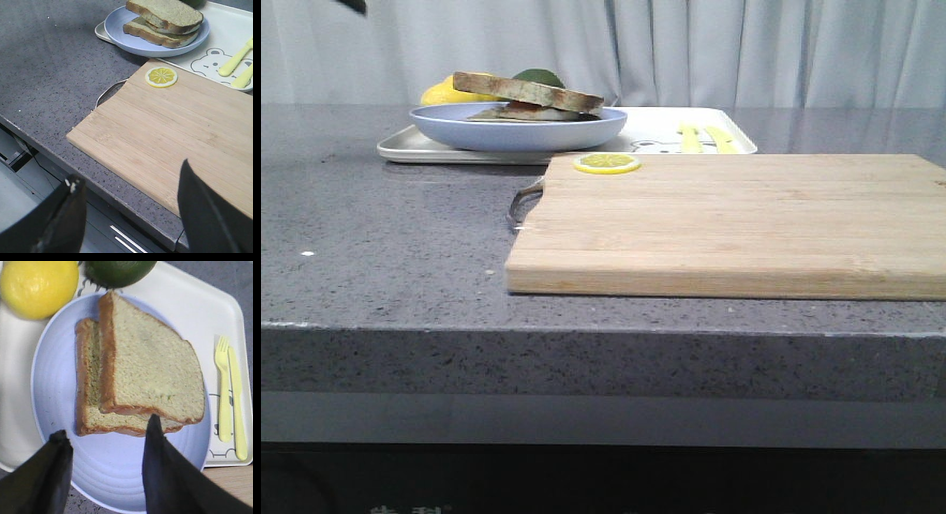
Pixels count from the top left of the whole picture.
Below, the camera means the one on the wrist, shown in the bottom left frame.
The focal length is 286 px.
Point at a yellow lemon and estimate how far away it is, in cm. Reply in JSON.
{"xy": [39, 284], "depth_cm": 23.9}
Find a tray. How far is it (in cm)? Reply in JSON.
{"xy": [8, 395], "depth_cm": 25.7}
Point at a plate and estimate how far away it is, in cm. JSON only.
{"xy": [120, 472], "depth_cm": 29.4}
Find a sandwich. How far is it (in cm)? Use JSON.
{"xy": [150, 372], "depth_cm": 26.7}
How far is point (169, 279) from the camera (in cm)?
40.4
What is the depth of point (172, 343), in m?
0.311
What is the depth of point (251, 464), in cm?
42.5
